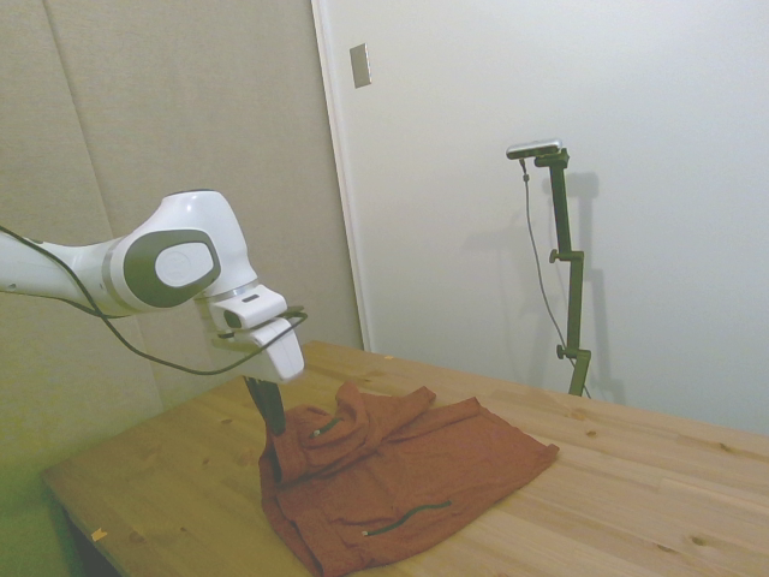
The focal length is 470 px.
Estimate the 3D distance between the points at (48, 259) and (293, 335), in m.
0.286
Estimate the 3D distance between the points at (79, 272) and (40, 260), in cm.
4.0
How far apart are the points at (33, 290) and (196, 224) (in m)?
0.187
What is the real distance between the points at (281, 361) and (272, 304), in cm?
7.0
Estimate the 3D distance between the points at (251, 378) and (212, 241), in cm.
20.3
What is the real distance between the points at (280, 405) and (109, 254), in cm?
29.6
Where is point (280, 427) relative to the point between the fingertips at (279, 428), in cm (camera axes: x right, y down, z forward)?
0.4, -0.4, -0.8
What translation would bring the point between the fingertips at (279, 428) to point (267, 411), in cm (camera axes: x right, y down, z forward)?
-1.2, -3.0, -2.2
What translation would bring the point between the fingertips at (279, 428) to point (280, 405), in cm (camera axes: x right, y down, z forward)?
0.5, -3.6, -1.4
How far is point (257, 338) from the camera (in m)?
0.563
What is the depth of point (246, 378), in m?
0.661
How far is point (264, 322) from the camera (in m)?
0.579
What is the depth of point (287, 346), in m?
0.577
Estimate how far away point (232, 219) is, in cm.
59.7
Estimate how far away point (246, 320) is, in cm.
55.4
